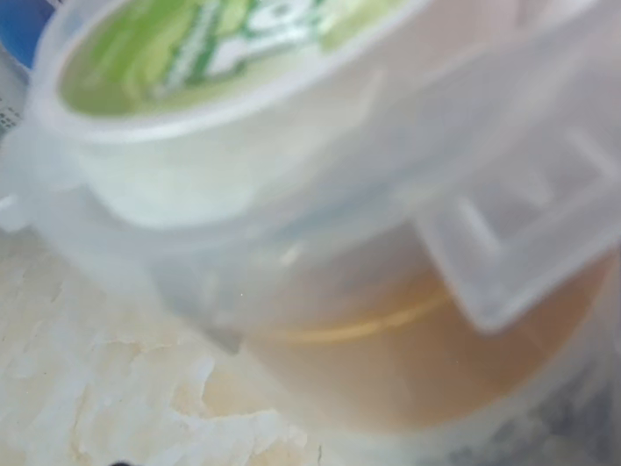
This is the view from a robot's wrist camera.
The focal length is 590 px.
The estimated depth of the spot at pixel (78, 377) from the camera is 0.260 m.
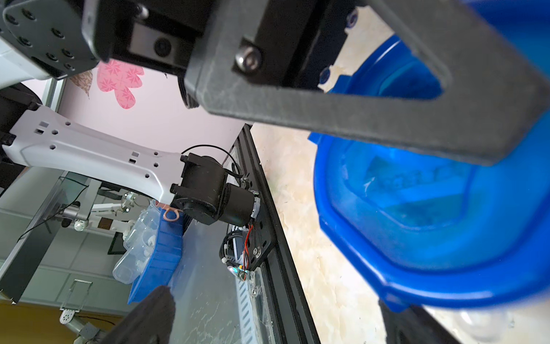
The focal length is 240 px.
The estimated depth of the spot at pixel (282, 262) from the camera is 0.348 m.
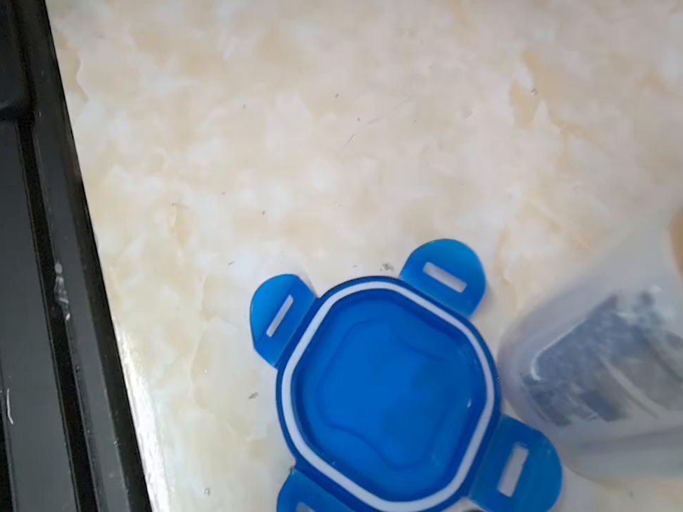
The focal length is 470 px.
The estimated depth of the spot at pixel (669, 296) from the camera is 0.115 m.
